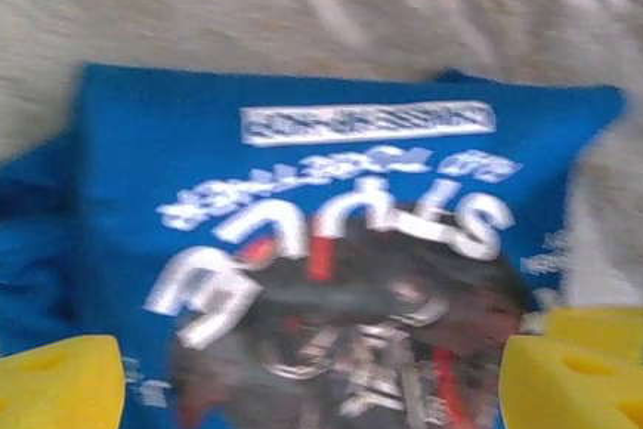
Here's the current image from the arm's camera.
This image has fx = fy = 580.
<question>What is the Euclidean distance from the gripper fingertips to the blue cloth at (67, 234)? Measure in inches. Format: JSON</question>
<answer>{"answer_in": 5.0}</answer>
